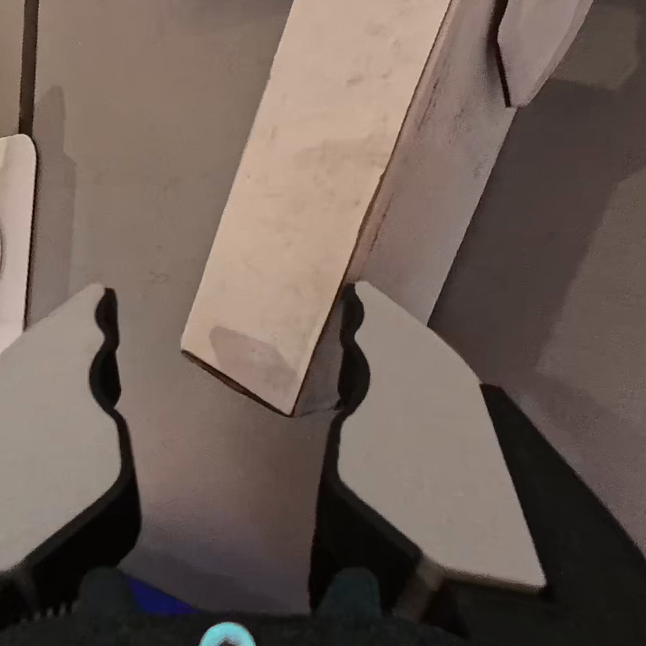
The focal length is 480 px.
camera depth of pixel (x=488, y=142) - 19 cm
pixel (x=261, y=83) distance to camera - 29 cm
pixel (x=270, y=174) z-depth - 15 cm
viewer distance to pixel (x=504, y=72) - 16 cm
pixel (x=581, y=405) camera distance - 22 cm
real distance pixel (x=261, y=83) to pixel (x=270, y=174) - 17 cm
